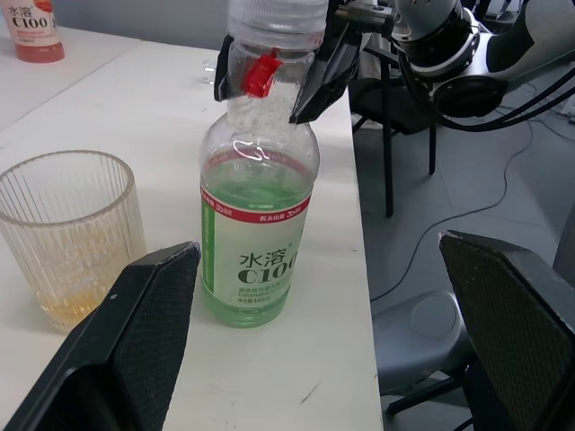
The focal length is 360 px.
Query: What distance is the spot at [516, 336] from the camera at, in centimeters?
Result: I'd say 6.9 centimeters.
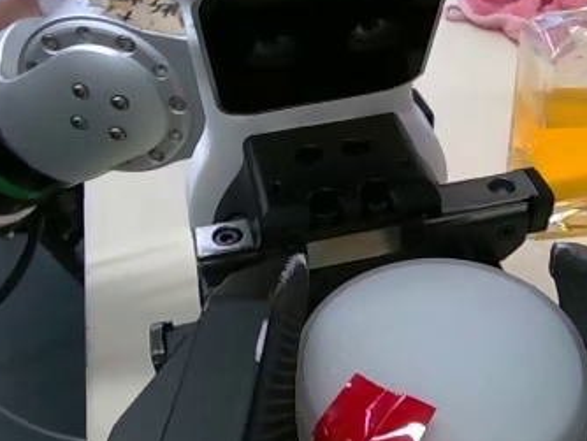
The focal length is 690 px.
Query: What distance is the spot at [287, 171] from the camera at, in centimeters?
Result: I'd say 13.8 centimeters.
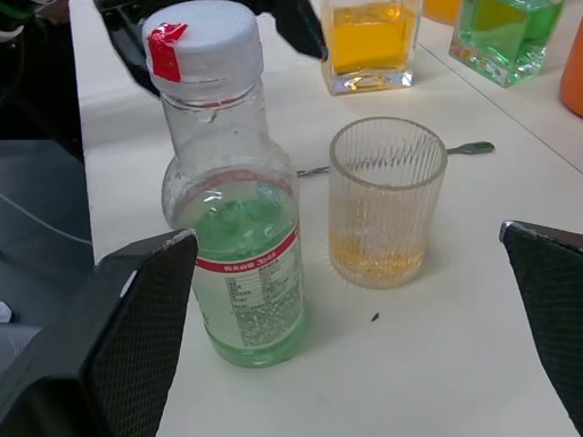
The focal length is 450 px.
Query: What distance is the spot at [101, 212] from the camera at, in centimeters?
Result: I'd say 35.8 centimeters.
